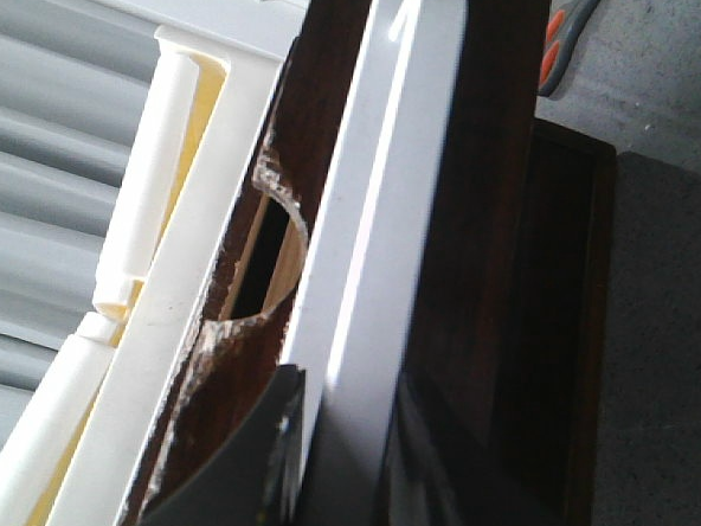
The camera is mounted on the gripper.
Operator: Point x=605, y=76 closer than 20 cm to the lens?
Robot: no
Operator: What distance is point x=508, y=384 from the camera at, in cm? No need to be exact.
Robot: I'd say 29 cm.
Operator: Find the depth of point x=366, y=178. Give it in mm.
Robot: Its depth is about 127 mm.
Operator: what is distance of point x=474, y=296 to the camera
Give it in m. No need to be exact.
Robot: 0.14 m from the camera.
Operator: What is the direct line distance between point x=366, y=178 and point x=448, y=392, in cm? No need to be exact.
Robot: Best guess: 5 cm.
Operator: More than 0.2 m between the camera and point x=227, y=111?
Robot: yes
